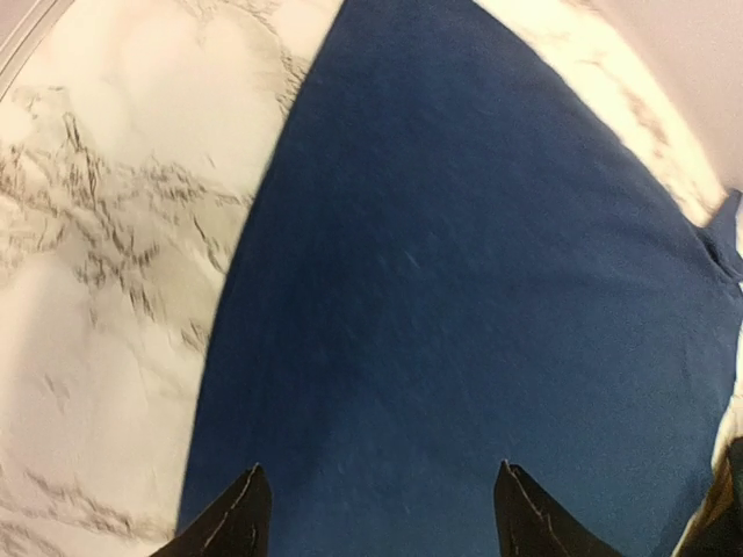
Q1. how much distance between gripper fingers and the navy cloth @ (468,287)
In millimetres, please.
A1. about 125 mm

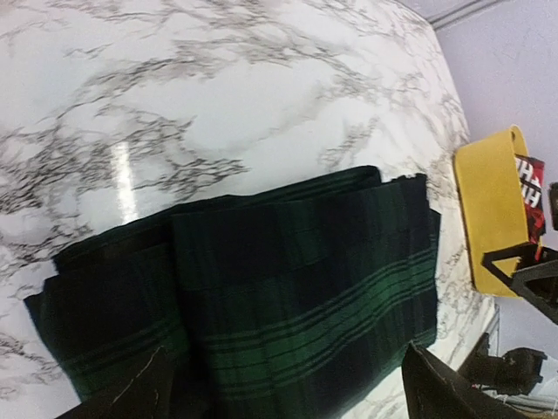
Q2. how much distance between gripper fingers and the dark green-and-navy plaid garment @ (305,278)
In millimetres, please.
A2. about 83 mm

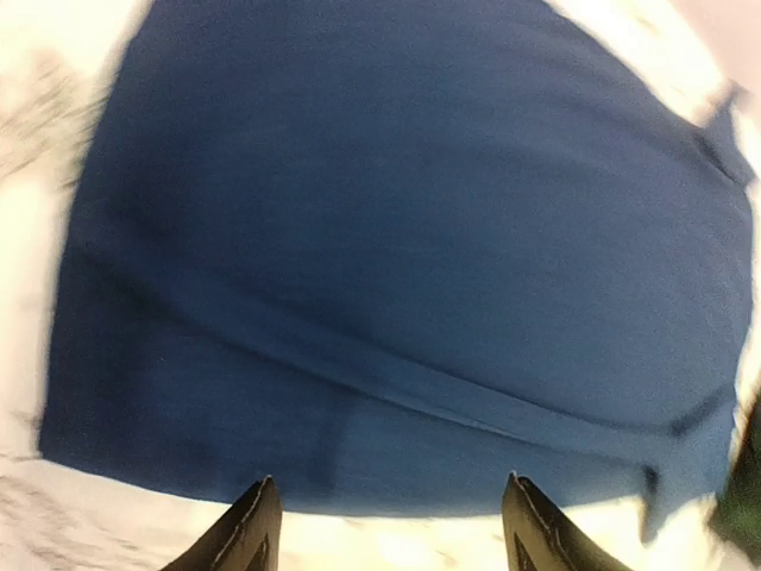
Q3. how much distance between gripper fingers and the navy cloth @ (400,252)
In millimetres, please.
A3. about 109 mm

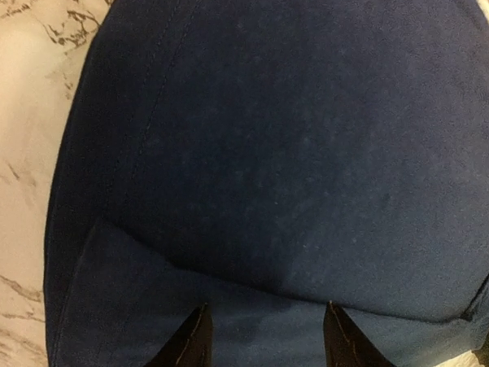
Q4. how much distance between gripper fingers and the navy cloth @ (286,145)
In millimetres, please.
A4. about 67 mm

